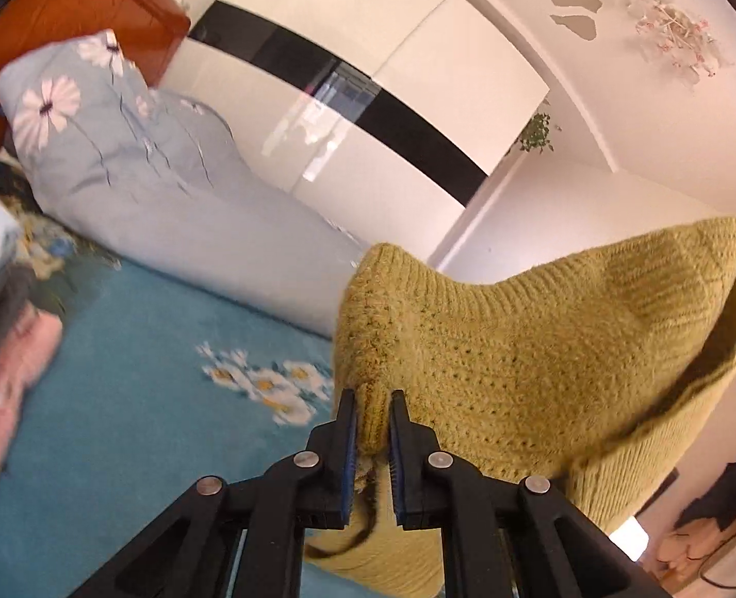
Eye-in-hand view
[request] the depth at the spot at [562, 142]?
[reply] Its depth is about 2516 mm.
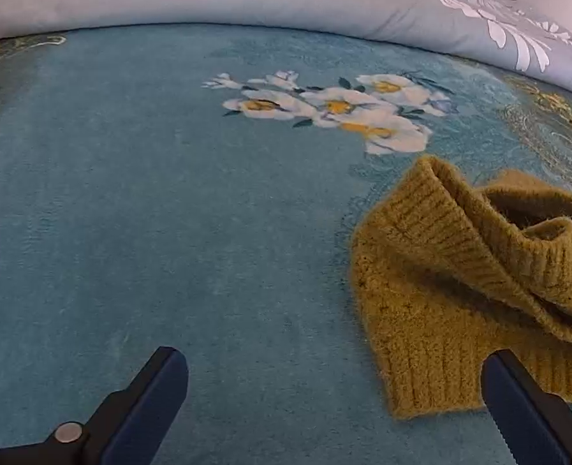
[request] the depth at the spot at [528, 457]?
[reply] Its depth is about 68 mm.
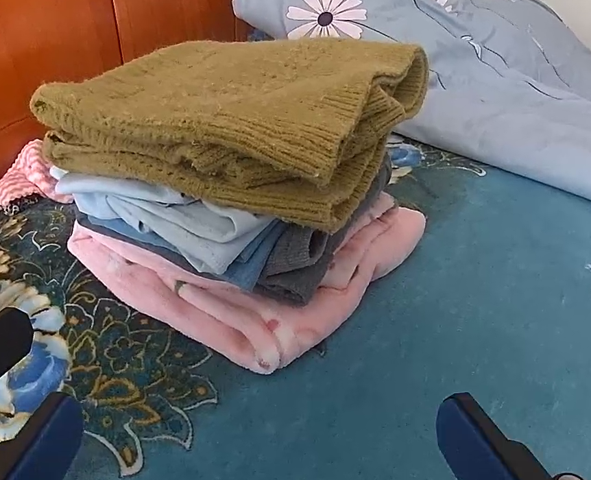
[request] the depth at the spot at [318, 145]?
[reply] Its depth is about 208 mm.
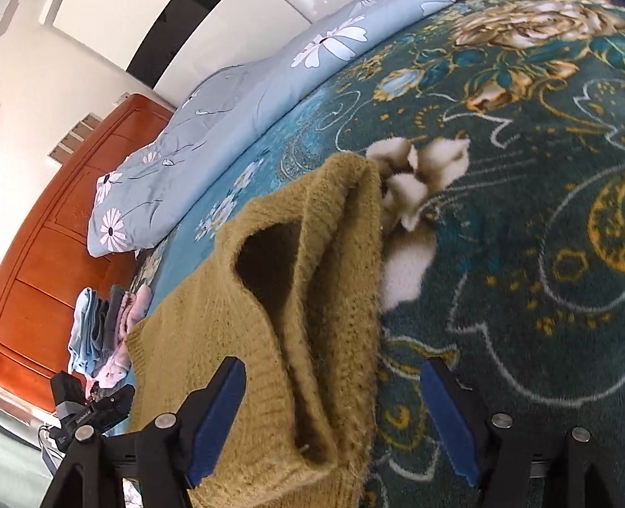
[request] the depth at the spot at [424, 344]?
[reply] Its depth is about 127 mm.
